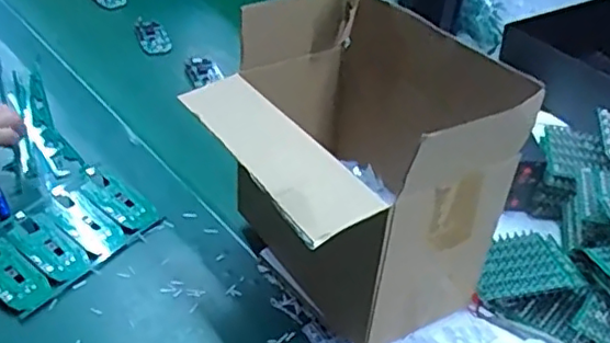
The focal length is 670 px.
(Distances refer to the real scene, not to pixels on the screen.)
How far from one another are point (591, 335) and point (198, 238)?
0.37m

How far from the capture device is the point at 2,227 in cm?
64.3

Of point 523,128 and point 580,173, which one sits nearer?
point 523,128

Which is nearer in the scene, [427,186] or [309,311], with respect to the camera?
[427,186]

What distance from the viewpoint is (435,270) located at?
22.09 inches

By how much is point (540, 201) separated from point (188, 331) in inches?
15.69

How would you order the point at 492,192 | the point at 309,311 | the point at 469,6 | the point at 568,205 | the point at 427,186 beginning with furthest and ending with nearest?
the point at 469,6
the point at 568,205
the point at 309,311
the point at 492,192
the point at 427,186

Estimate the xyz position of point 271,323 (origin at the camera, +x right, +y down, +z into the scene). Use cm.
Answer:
(-3.1, 14.1, 61.1)

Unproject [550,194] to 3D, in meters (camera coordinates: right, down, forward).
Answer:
(0.256, 0.025, 0.731)

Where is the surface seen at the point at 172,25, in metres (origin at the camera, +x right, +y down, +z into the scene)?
(-0.221, -0.242, 1.116)

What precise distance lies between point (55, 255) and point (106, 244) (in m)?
0.05

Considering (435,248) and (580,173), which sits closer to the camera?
(435,248)

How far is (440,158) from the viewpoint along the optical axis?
466 mm

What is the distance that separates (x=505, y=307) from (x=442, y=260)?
0.376 ft

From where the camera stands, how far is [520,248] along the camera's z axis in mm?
656

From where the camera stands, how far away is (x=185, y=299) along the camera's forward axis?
625mm

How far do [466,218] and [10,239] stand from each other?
0.43m

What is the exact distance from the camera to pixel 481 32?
1034mm

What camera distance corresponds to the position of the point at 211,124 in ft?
1.79

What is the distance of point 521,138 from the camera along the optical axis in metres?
0.51

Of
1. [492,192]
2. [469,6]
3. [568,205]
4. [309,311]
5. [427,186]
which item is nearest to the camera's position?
[427,186]

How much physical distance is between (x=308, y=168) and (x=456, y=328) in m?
0.24

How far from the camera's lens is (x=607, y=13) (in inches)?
40.54
